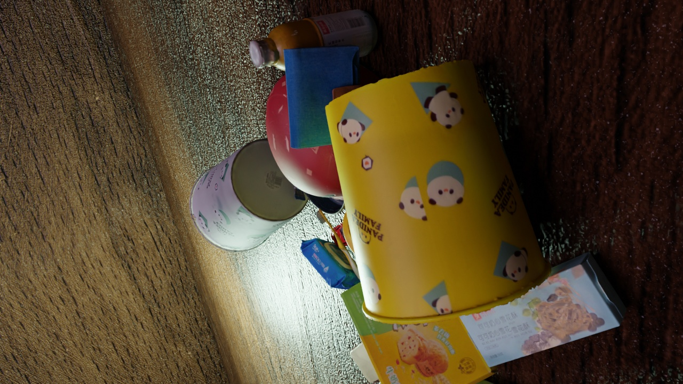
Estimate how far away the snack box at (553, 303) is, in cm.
58.2
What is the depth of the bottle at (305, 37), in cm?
69.1
